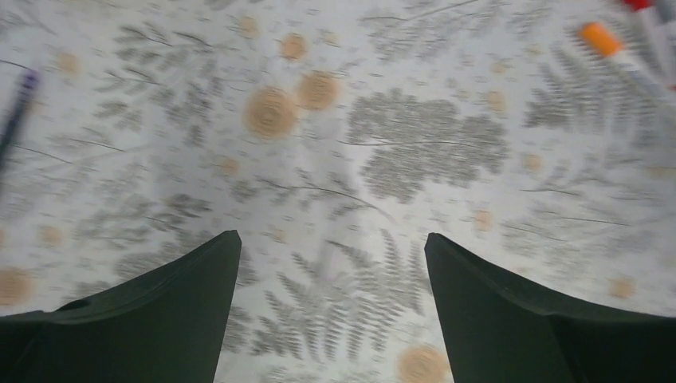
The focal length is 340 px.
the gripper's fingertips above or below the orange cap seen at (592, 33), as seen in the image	Below
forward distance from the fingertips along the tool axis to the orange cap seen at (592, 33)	7.5 in
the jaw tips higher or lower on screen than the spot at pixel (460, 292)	Higher
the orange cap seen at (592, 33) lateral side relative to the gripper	Right
